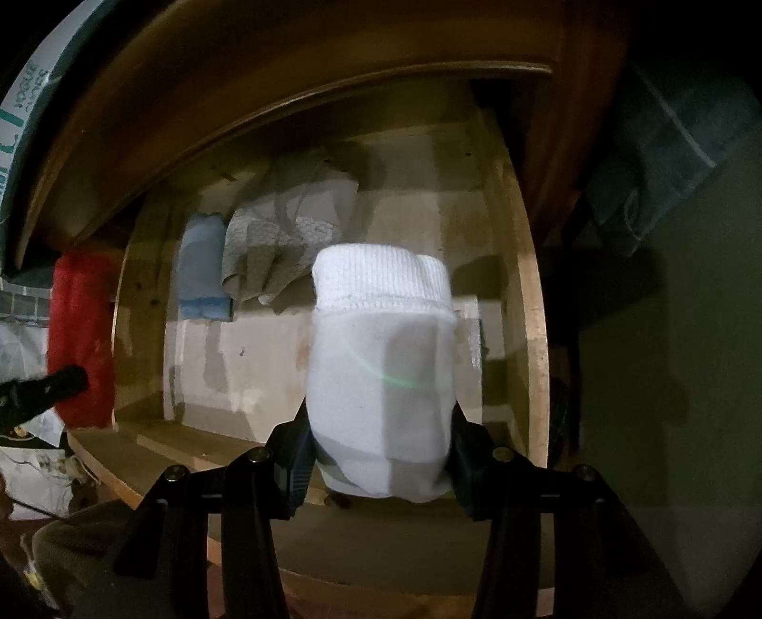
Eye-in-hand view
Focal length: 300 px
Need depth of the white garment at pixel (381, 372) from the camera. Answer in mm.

91 millimetres

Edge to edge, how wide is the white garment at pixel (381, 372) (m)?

0.051 metres

